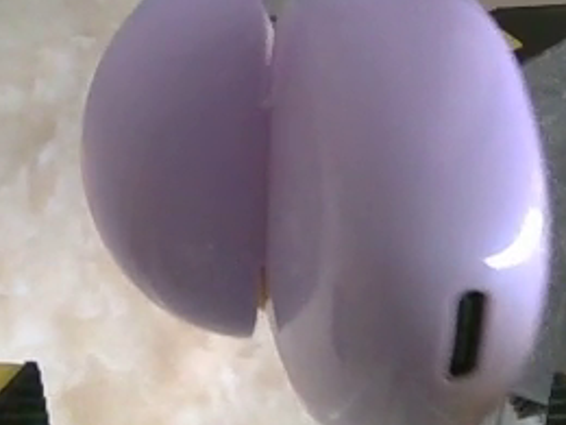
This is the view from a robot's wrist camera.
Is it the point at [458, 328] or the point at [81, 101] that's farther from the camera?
point at [81, 101]
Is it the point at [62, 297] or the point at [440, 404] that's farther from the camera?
point at [62, 297]
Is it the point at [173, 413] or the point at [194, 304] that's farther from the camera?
point at [173, 413]
